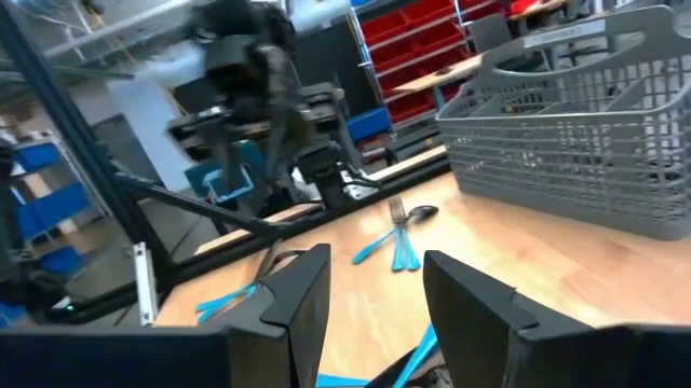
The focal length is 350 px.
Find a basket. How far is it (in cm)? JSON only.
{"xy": [567, 138], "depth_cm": 36.4}
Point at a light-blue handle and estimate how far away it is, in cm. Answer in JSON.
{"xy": [368, 249], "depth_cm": 51.7}
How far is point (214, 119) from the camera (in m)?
0.367
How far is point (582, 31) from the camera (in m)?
0.377
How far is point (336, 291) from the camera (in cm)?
45.8
